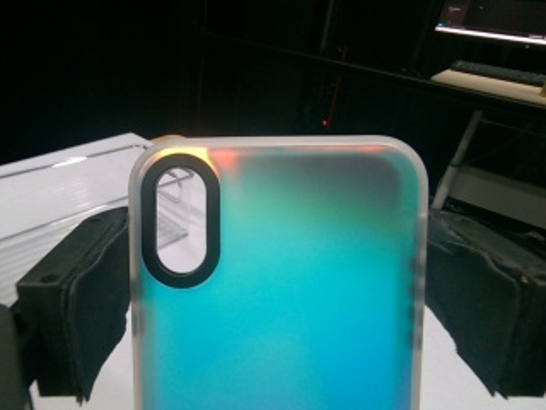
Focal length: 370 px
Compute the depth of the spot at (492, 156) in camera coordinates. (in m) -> 1.709 m
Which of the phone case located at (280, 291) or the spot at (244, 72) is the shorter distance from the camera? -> The phone case located at (280, 291)
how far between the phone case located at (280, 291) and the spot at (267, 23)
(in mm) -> 1534 mm
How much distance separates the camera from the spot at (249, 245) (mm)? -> 83 mm
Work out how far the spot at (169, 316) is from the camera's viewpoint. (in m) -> 0.082 m
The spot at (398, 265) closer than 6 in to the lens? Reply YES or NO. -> YES
